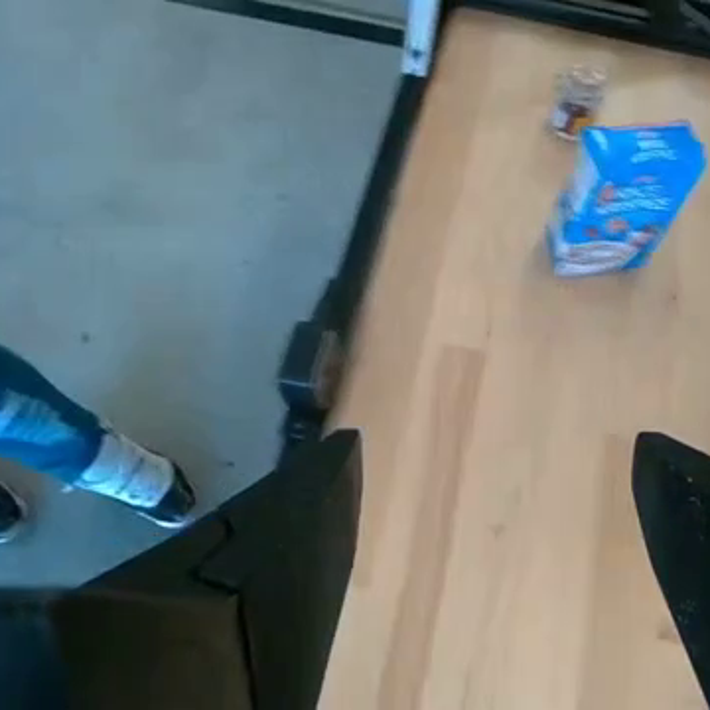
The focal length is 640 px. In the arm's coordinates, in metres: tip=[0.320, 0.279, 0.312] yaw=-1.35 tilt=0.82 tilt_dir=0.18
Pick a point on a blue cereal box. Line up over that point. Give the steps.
Blue cereal box: pixel (641, 160)
Spot straight below the gripper: (438, 608)
Offset right in the image ≈ 0.123 m
Offset up in the image ≈ 0.254 m
Image right, in the arm's axes = (cos(yaw), sin(yaw)) = (cos(-1.35), sin(-1.35)) = (0.219, -0.976)
Image up, in the arm's axes = (-sin(yaw), cos(yaw)) = (0.976, 0.219)
Move = offset right × image right + offset up × image up = 0.123 × (0.219, -0.976) + 0.254 × (0.976, 0.219) = (0.275, -0.064) m
Target = tip + move = (0.320, 0.279) + (0.275, -0.064) = (0.595, 0.215) m
Length of the move = √(0.275² + (-0.064)²) = 0.282 m
Lined up to begin with (within 0.02 m)? 0.282 ≥ 0.02, so no
